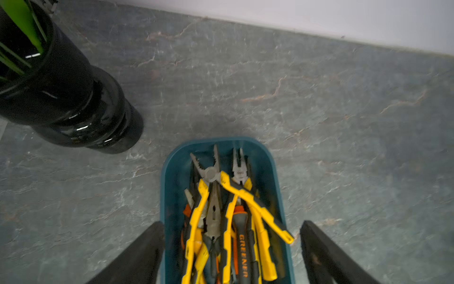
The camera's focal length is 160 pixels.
How far does the arm still need to advance before the fingertips are even with the pliers near (x=230, y=216), in cm? Number only. Answer: 8.9
How far does the arm still need to advance before the fingertips are even with the box near (x=168, y=187), in cm? Number only. Answer: 11.1
Determine whether the gripper is lined up with the box near (x=168, y=187) to a tolerance of 5 cm. Return a boolean. Answer: False
Can you confirm the jaws are lined up with the pliers near (x=230, y=216) to within 5 cm? Return a boolean. Answer: False
